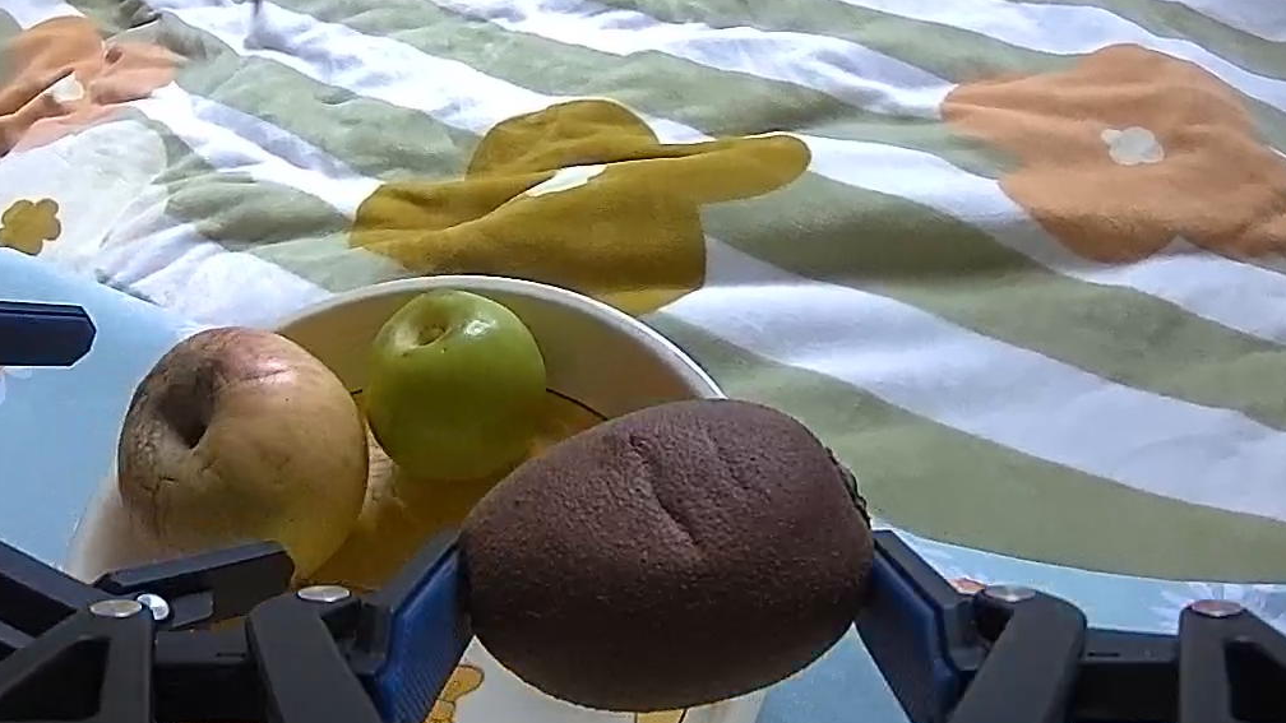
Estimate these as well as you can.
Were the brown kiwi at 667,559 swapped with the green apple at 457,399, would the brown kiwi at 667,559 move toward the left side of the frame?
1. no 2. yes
2. yes
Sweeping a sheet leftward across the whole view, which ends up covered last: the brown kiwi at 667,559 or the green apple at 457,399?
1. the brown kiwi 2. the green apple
2. the green apple
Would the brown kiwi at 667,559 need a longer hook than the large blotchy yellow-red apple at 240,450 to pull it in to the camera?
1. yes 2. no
2. no
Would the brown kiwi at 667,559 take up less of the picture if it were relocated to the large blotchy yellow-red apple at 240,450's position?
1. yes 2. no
1. yes
